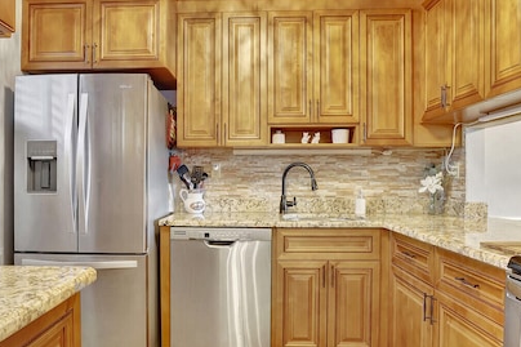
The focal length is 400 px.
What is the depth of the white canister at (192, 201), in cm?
283.4
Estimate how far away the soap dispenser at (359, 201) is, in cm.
283.4
